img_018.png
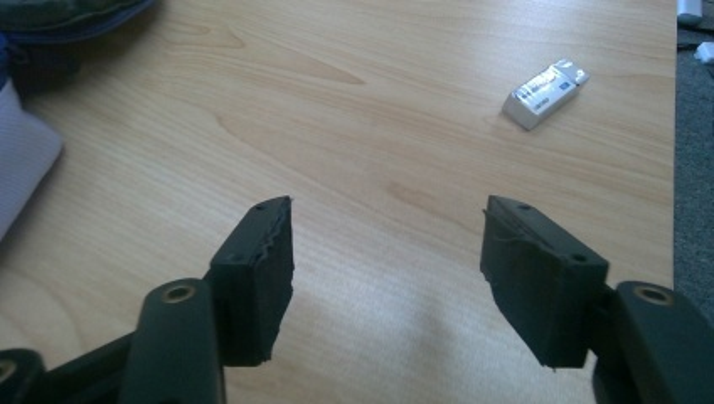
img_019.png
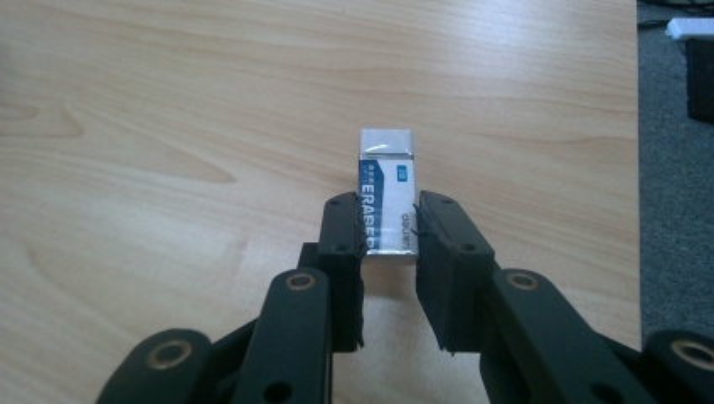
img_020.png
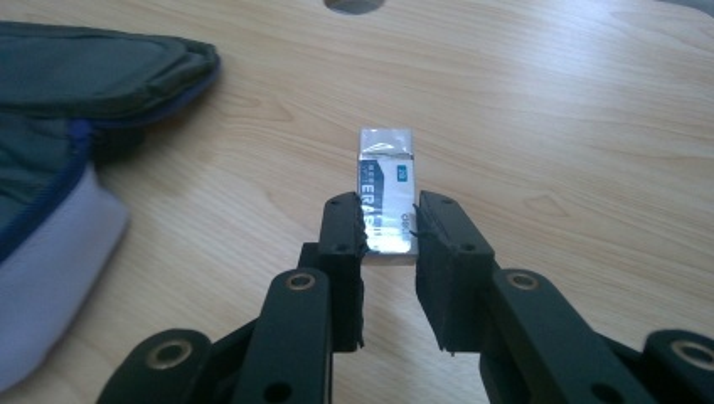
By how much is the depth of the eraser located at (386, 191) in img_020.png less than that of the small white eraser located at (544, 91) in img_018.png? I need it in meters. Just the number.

0.065

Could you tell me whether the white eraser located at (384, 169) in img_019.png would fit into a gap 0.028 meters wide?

Yep.

